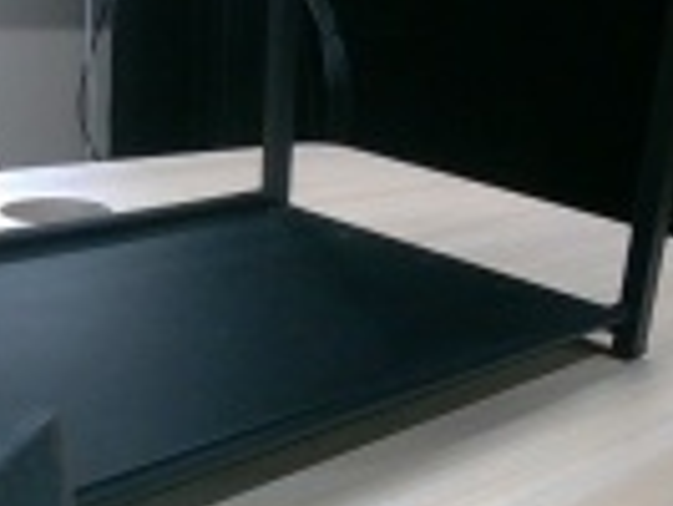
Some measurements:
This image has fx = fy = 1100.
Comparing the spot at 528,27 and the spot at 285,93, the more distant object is the spot at 528,27.
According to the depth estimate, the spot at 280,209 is 523 millimetres from the camera.
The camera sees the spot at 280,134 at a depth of 512 millimetres.
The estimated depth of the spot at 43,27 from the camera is 1877 millimetres.
